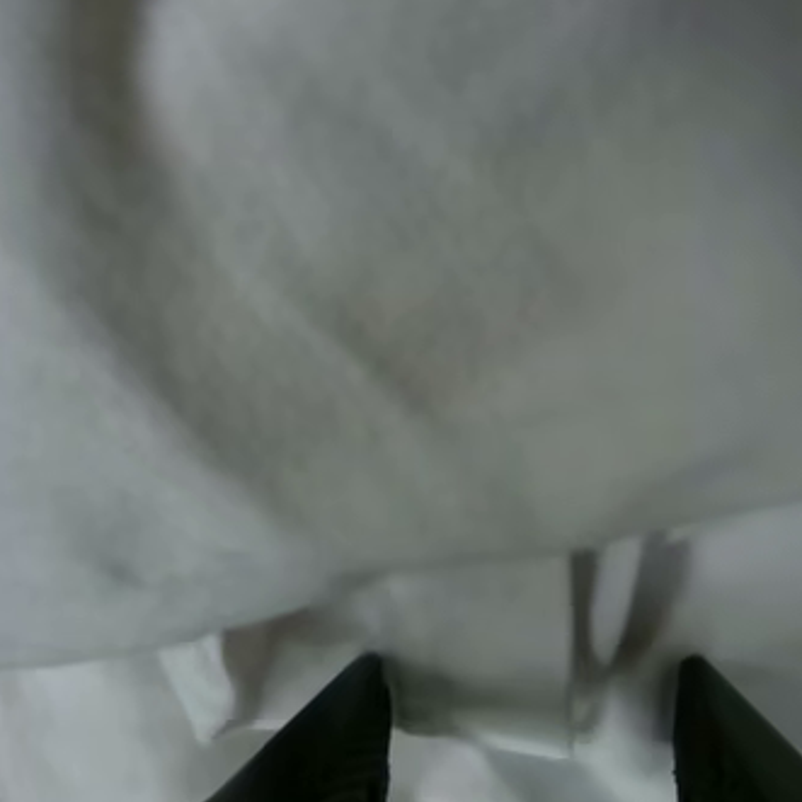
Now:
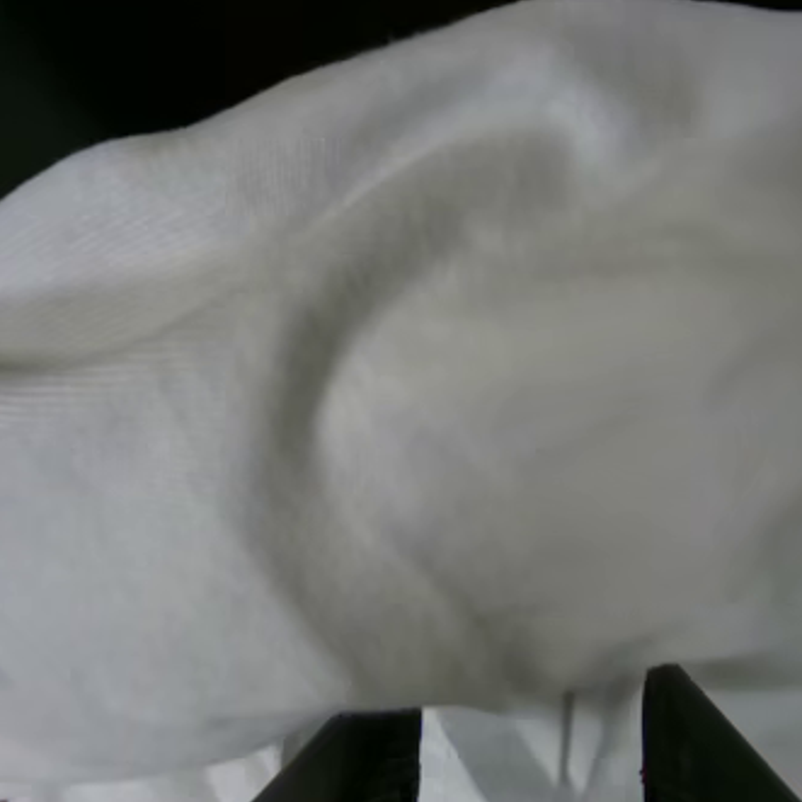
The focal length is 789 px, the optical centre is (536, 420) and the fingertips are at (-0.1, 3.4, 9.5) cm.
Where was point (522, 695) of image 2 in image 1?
[518, 548]
